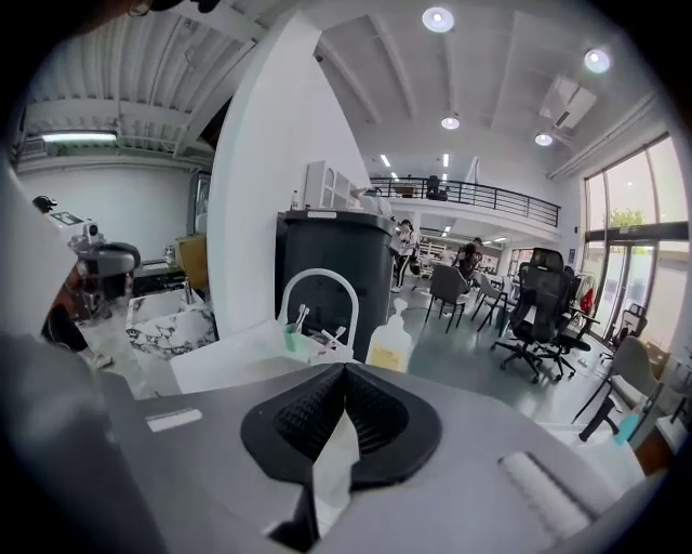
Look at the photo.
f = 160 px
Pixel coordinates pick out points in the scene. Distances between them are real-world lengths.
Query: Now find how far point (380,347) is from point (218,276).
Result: About 68.3 centimetres.
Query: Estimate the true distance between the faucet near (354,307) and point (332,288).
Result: About 31.9 centimetres.
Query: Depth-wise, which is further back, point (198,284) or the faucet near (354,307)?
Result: Point (198,284).
